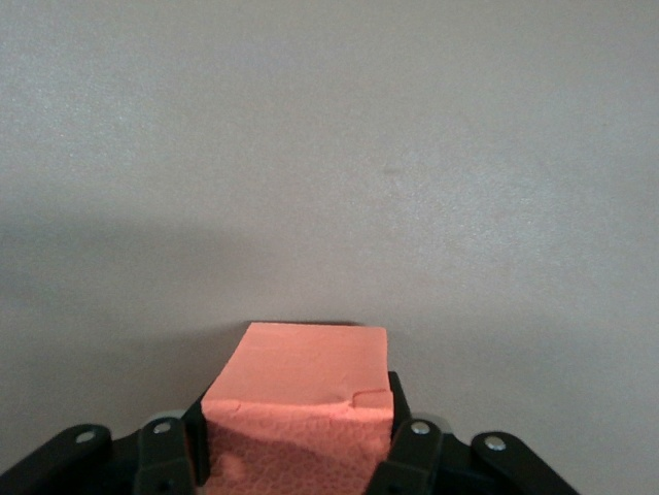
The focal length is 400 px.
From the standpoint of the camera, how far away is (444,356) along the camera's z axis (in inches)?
7.58

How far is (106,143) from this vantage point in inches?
6.54

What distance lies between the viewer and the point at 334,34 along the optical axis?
0.175 metres

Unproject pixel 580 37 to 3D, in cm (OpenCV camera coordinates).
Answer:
(11.8, -10.2, 18.9)

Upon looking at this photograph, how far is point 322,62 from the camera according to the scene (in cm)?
17.5

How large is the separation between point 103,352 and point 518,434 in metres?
0.202

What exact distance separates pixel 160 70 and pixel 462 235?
0.152 meters

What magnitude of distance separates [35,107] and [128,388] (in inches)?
4.86

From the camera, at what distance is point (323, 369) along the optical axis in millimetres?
139

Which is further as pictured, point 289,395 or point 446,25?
point 446,25

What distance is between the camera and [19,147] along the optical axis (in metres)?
0.162

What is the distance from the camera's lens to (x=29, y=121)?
162 millimetres

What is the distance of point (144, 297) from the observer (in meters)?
0.173

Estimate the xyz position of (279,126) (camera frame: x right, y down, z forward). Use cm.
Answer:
(-2.3, -5.5, 17.5)

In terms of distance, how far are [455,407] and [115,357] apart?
0.160 meters

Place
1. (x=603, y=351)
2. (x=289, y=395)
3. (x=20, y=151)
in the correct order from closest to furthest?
(x=289, y=395)
(x=20, y=151)
(x=603, y=351)

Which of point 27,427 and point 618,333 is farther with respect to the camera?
point 618,333
